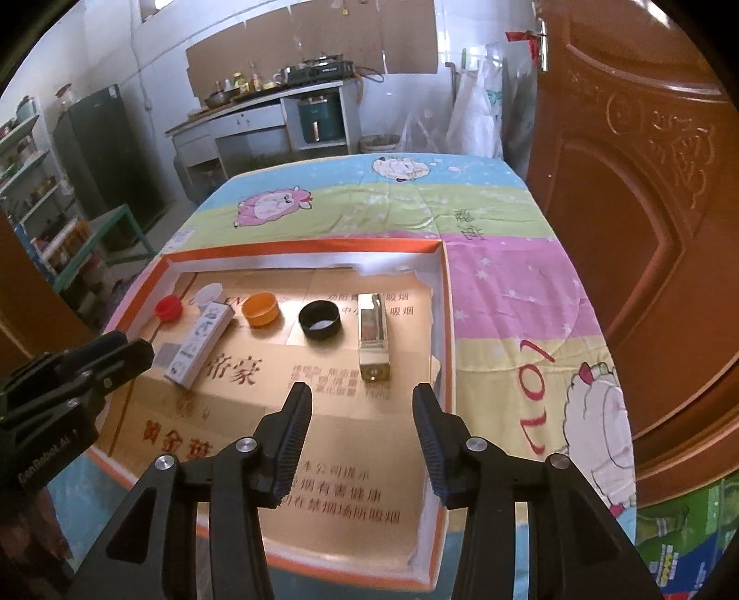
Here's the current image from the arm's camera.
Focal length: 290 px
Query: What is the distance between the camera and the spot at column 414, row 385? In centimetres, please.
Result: ~17.0 centimetres
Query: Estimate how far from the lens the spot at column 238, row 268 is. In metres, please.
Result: ~0.266 metres
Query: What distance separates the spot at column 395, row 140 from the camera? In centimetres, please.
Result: ~152.9 centimetres
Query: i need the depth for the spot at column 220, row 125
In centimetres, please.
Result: ~123.4 centimetres
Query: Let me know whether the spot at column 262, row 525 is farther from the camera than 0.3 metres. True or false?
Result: false
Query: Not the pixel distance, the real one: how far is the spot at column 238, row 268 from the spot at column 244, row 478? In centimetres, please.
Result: ~24.3 centimetres
